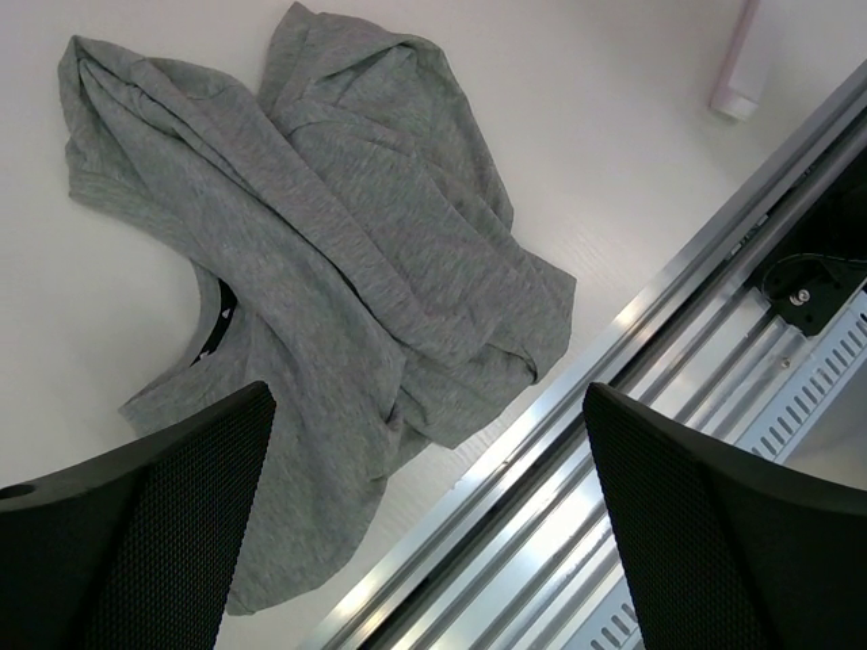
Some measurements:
- the grey t-shirt @ (x=342, y=195) axial distance ahead of gripper: 17.7 cm
- the grey t-shirt @ (x=342, y=195) left-right relation to gripper: left
